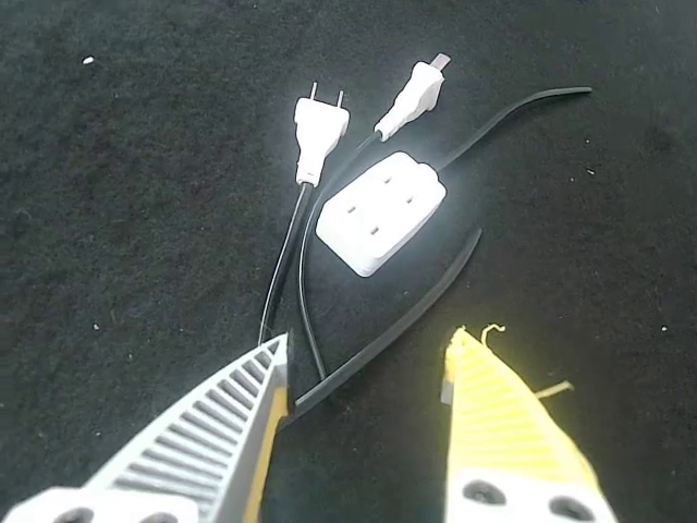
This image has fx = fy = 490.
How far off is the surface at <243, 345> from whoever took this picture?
about 17.4cm
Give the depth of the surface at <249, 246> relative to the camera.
about 19.1cm
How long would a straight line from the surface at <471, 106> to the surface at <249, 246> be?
about 13.4cm
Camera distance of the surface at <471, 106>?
about 24.6cm
